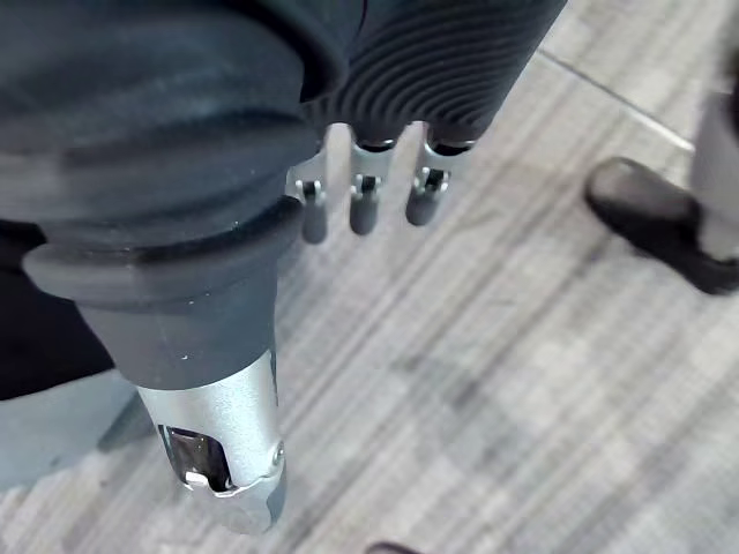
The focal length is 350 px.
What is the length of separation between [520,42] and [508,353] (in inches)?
15.82

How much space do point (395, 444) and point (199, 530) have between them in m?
0.318

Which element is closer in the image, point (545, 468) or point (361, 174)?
point (361, 174)

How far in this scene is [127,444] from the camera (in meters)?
0.536

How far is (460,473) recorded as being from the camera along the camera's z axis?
0.418 metres

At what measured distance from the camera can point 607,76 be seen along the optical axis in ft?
1.347

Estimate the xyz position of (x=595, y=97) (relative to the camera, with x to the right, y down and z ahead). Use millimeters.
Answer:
(278, -230, 412)

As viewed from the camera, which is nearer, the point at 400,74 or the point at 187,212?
the point at 187,212

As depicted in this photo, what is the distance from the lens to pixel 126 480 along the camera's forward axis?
53.2cm

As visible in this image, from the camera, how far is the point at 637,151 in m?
0.397

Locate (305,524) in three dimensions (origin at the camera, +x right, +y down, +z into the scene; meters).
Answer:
(-0.074, 0.308, 0.457)

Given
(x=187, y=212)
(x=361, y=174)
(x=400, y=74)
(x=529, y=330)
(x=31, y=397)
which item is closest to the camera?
(x=187, y=212)

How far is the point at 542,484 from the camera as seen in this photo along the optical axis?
0.398 meters

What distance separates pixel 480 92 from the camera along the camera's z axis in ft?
0.234

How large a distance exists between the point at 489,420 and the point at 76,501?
0.656 meters

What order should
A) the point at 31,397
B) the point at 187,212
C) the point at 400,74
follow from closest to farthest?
the point at 187,212, the point at 400,74, the point at 31,397

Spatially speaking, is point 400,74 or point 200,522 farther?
point 200,522

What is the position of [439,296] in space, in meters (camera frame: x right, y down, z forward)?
(0.098, 0.007, 0.437)

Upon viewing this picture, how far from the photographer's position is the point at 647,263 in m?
0.388

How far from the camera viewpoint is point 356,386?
453mm

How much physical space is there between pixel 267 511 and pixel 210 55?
0.073 metres

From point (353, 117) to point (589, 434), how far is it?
456 millimetres

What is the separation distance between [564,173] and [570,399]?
0.265 metres
